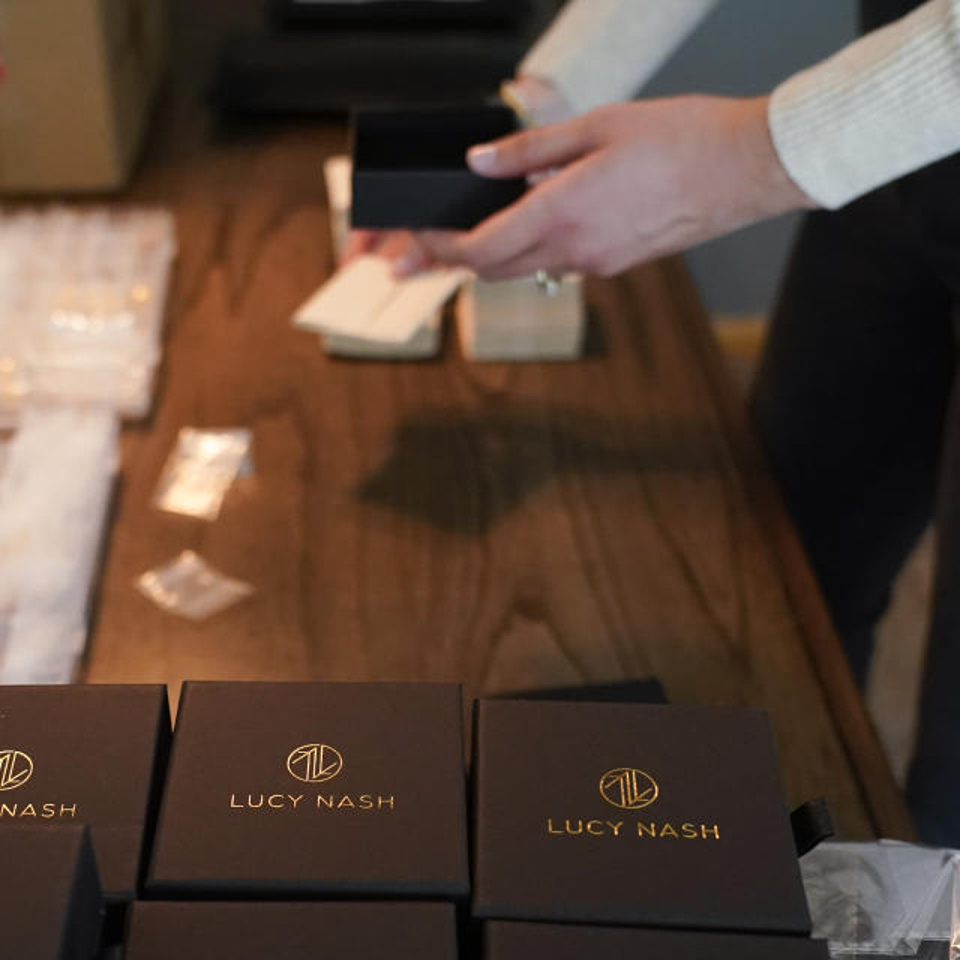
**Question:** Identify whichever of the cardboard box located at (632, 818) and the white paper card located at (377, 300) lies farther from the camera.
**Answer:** The white paper card.

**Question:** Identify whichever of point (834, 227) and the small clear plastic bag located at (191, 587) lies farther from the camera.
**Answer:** Point (834, 227).

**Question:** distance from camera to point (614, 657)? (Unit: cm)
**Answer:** About 68.8 cm.

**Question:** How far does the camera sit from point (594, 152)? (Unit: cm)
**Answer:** About 72.5 cm.

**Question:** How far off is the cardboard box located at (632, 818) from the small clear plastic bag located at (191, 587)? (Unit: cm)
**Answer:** About 24.7 cm.

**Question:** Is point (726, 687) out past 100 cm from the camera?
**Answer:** No.

